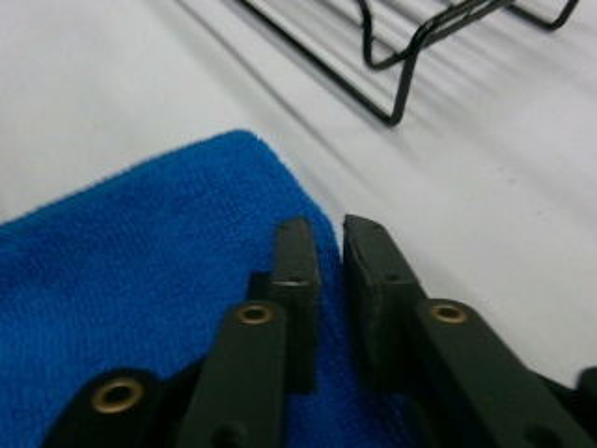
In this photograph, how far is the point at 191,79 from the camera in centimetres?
18.4

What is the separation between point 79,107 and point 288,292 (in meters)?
0.15

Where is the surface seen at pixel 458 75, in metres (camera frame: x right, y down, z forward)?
(0.071, -0.067, 0.182)

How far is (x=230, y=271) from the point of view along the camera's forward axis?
111 mm

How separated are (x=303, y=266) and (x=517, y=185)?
10.5 centimetres

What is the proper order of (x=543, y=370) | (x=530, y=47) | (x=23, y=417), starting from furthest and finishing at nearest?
1. (x=530, y=47)
2. (x=543, y=370)
3. (x=23, y=417)

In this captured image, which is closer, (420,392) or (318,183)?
(420,392)

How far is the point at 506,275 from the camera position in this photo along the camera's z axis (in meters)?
0.13

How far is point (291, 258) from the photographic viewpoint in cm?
8.5

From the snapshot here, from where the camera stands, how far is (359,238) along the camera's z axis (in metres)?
0.09

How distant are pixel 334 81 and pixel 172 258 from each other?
11.1 cm

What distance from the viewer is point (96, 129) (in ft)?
0.55

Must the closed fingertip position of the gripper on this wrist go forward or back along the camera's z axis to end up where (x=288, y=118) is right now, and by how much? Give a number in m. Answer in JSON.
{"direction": "forward", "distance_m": 0.056}

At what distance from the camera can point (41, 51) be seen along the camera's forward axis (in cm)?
19.9

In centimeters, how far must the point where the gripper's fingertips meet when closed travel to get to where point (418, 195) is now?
5.3

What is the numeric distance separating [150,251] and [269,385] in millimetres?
75

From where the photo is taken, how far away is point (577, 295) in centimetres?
12.5

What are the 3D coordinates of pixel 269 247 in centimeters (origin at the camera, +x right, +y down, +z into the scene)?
(-0.8, 0.7, 11.4)

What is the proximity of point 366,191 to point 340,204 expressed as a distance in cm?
1.1

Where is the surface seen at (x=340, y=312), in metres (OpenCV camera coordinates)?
(0.010, 0.021, 0.095)

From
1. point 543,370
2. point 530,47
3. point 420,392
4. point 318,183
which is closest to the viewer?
point 420,392

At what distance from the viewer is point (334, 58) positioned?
0.625ft

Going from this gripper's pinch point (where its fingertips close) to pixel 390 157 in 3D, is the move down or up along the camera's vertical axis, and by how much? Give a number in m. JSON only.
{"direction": "up", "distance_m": 0.032}

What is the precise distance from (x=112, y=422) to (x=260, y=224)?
2.90 inches

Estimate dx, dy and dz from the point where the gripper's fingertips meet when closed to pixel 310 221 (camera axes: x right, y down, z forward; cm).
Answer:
(-0.3, -0.7, 0.2)

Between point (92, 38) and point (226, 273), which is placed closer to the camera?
point (226, 273)

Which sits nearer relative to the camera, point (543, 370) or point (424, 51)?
point (543, 370)
